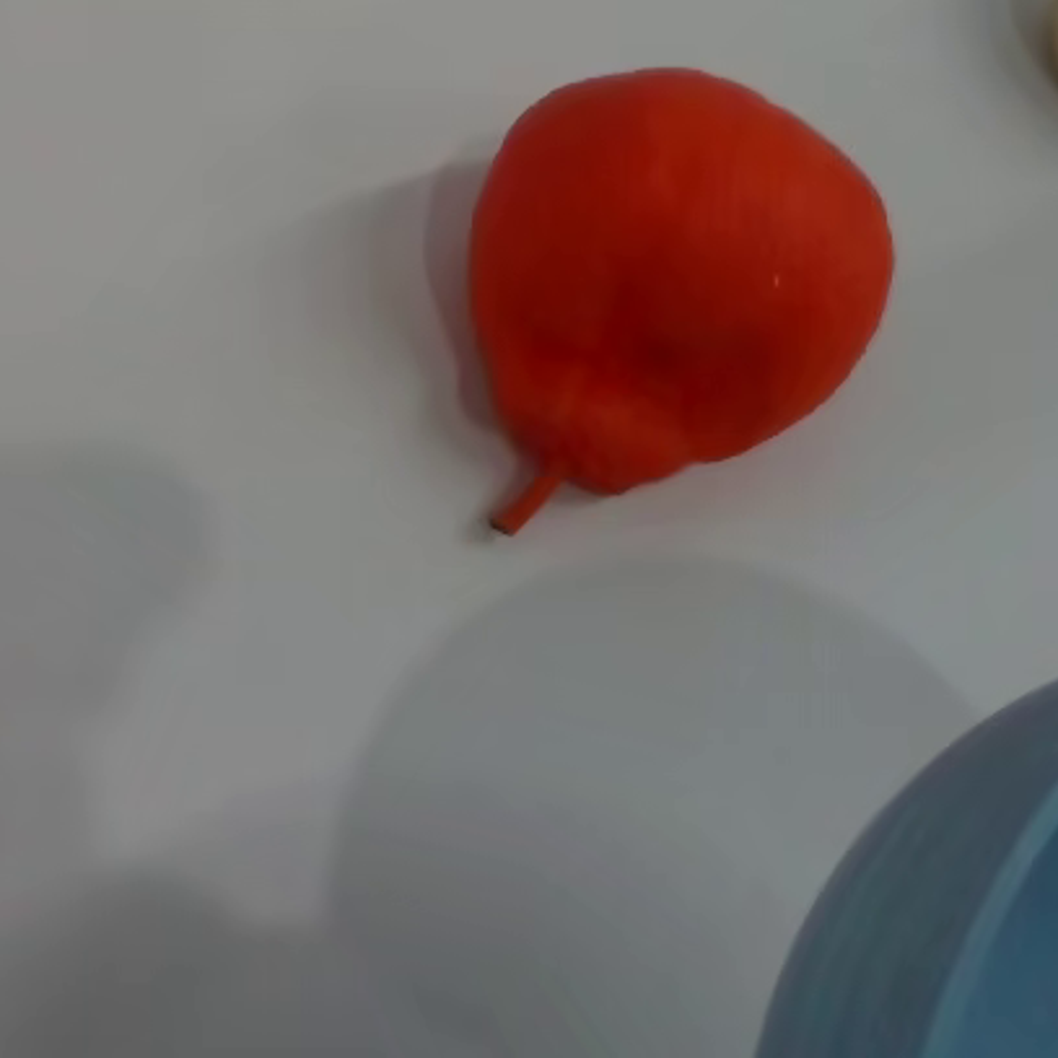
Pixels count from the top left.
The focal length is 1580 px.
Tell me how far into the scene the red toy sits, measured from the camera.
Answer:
11.6 in
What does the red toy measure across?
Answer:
3.2 in
